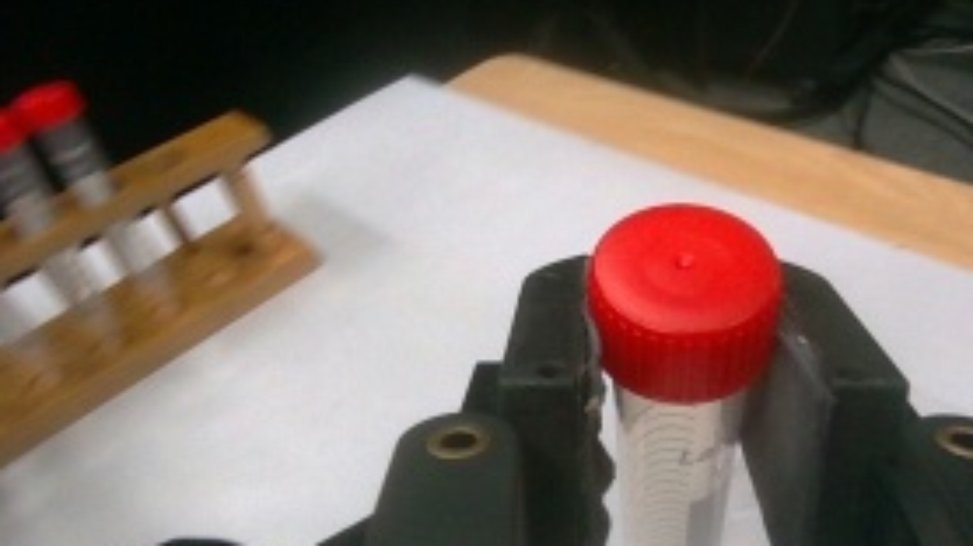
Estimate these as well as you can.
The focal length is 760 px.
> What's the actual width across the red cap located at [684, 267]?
0.017 m.
